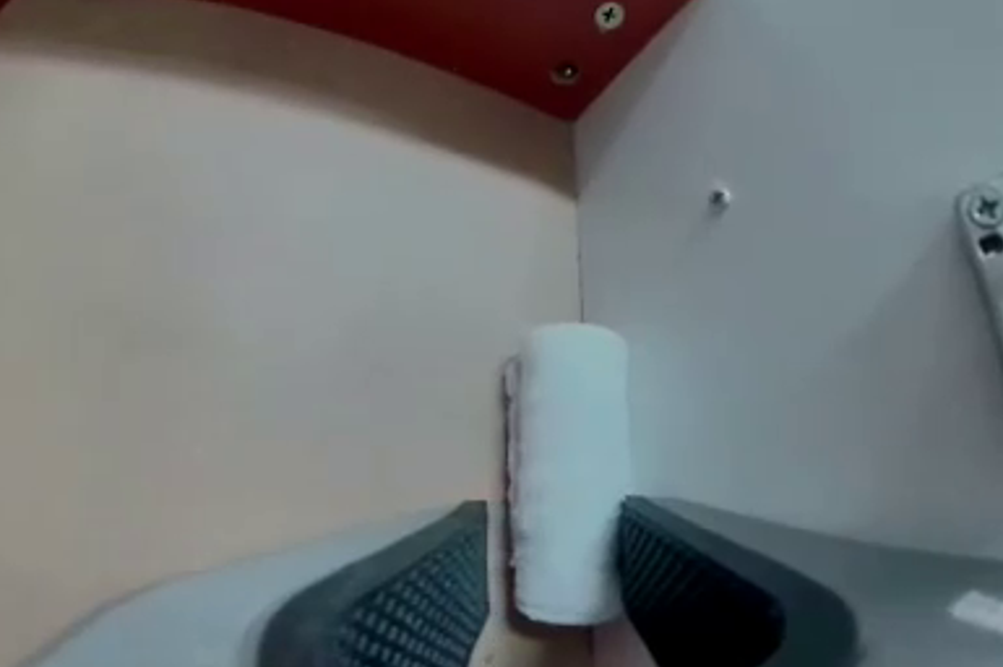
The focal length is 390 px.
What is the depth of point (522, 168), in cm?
15.2
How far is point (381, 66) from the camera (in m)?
0.130
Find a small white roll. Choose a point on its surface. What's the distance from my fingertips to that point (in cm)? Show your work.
Where the fingertips would meet: pixel (580, 491), depth ≈ 11.0 cm
Small white roll: pixel (569, 433), depth ≈ 10.2 cm
Ahead = object depth - fingertip depth = 10.2 - 11.0 = -0.8 cm
Right of the fingertips ≈ -0.4 cm
Down from the fingertips ≈ -2.0 cm
Straight-line distance = √(ahead² + right² + down²) = √((-0.8)² + (-0.4)² + (-2.0)²) = 2.2 cm
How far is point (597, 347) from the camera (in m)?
0.108
